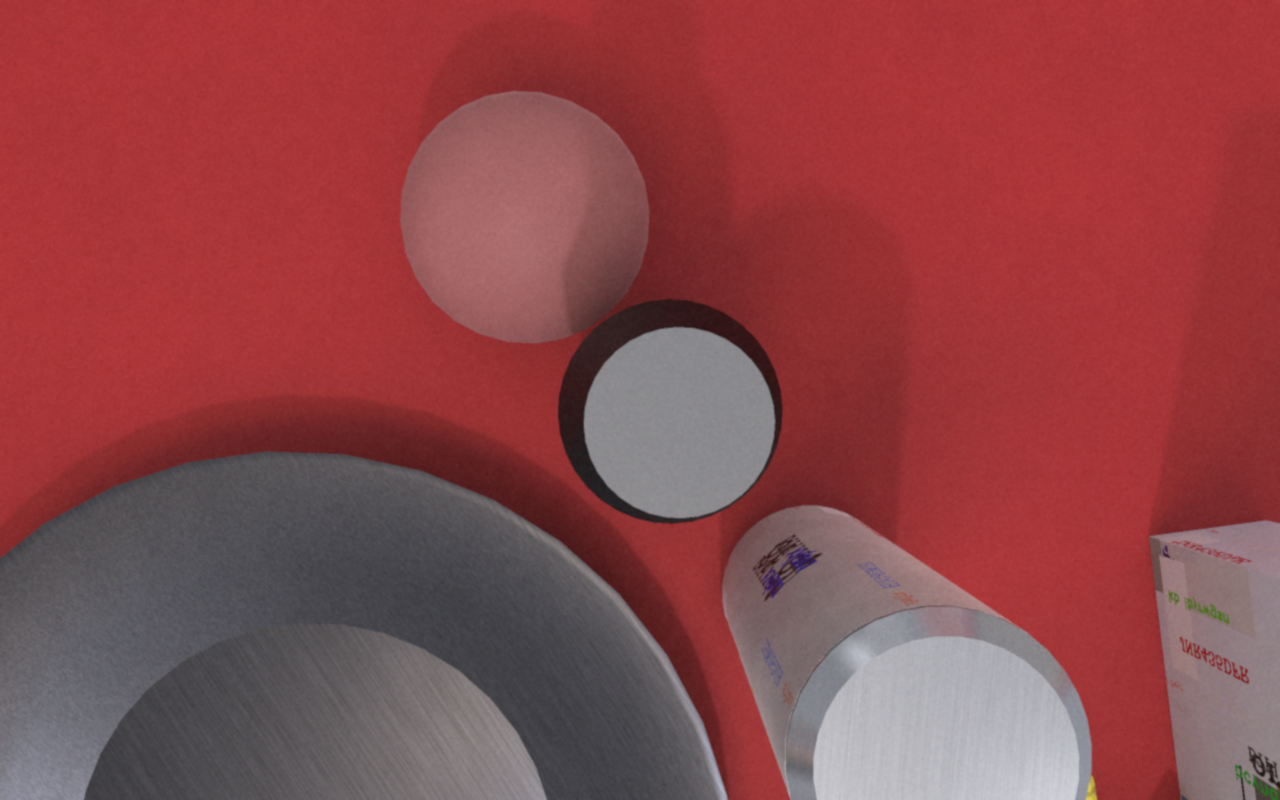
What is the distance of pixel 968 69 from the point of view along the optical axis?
11.41 inches

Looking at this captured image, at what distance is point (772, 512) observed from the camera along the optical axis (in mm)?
294

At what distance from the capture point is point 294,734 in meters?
0.291

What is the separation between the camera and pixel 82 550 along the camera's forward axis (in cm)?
27.4

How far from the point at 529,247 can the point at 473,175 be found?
21 millimetres

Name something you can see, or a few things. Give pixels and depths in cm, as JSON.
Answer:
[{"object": "can", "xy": [893, 673], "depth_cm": 16.0}]

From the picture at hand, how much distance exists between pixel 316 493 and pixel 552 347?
0.081 m

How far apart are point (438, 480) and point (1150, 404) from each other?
0.217 metres

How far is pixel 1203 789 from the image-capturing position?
28.1 centimetres

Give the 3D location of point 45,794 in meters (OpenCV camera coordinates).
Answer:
(-0.181, 0.120, 0.289)

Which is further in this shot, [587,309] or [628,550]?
[628,550]

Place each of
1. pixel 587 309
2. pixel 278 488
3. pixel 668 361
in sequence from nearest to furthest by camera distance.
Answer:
pixel 668 361
pixel 587 309
pixel 278 488

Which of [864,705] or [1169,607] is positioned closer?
[864,705]

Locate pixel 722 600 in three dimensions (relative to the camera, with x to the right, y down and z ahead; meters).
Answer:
(0.025, 0.061, 0.289)

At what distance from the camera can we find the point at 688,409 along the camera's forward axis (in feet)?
0.489

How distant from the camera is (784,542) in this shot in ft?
0.813

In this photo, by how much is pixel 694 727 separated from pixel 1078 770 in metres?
0.130

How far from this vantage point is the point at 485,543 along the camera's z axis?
275mm
